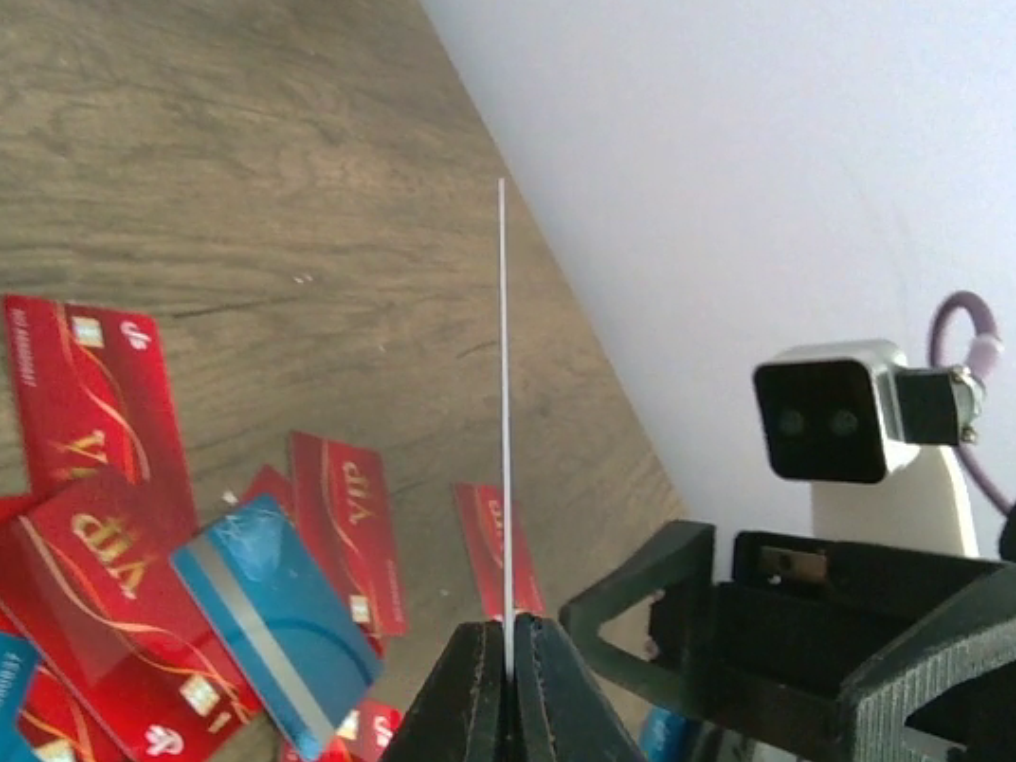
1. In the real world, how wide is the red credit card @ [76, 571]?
Just about 4.5cm.
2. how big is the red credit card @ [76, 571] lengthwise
About 9.1cm.
